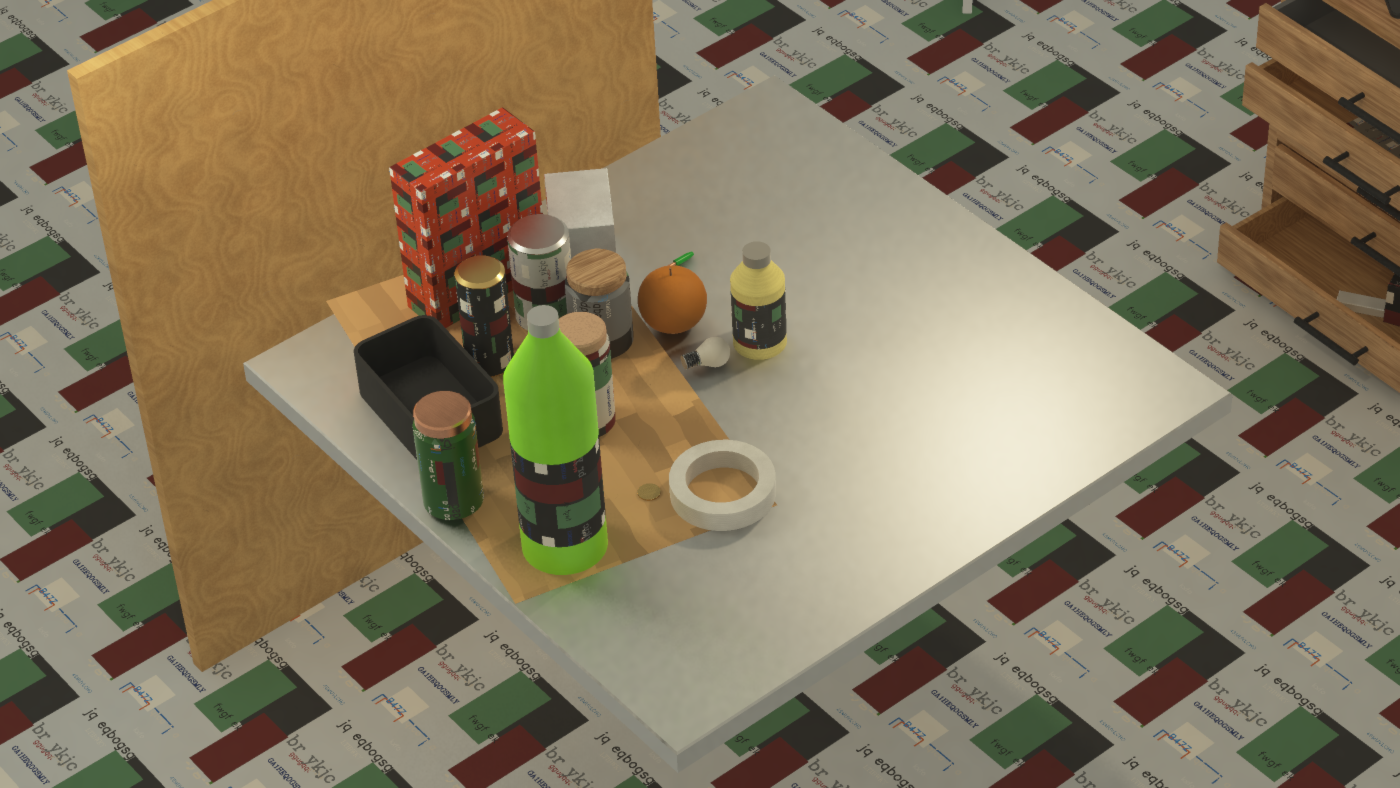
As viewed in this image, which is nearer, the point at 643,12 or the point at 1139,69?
the point at 643,12

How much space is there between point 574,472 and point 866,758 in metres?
0.947

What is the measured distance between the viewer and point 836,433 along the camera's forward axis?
3510 mm

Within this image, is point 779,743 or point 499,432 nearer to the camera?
point 499,432

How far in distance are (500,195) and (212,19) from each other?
38.6cm

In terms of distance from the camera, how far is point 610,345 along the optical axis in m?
3.588

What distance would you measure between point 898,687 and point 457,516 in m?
0.928

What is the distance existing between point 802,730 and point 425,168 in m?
0.971

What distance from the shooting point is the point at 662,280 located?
11.797 feet

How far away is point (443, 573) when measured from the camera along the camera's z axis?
171.35 inches

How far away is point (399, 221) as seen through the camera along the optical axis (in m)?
3.595

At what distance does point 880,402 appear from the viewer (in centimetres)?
354.2

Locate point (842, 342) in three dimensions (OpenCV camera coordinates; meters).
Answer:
(0.154, -0.056, 3.613)

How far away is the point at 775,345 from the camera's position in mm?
3592

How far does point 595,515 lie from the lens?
3343 mm

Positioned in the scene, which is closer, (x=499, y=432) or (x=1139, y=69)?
(x=499, y=432)

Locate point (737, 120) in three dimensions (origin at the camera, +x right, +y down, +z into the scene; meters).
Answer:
(0.044, -0.319, 3.903)

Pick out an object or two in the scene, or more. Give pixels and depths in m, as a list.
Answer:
- bin [421,371]: 3.602 m
